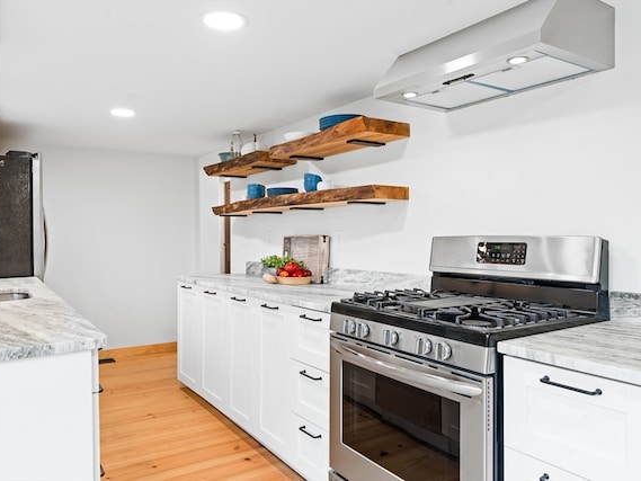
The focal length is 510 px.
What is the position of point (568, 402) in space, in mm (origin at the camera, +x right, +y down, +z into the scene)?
(689, 452, 1449)

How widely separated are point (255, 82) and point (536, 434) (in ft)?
7.39

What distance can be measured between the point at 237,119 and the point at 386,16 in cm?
200

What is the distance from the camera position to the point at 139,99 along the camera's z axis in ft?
10.7

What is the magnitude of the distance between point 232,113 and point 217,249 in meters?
1.93

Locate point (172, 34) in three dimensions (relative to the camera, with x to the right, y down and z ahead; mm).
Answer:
(-638, -891, 2205)

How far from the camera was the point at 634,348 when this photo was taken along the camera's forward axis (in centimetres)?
151

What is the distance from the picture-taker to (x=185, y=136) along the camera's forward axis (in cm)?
446

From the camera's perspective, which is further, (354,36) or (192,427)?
(192,427)

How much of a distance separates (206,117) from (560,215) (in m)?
2.55

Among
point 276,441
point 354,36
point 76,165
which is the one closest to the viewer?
point 354,36

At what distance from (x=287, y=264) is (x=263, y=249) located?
0.84m

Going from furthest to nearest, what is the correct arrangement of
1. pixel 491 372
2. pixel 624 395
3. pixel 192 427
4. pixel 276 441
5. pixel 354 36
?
pixel 192 427 → pixel 276 441 → pixel 354 36 → pixel 491 372 → pixel 624 395

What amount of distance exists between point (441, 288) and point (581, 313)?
2.42ft

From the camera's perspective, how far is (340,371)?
7.52ft

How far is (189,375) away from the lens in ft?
13.2

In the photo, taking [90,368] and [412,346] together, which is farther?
[412,346]

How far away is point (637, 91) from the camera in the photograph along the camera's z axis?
191cm

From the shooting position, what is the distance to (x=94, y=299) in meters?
5.08

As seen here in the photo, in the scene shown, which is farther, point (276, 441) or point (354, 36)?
point (276, 441)

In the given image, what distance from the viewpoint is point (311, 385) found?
2541mm

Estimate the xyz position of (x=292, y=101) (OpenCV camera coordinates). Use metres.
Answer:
(-0.18, -0.90, 3.33)

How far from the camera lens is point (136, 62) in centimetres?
255
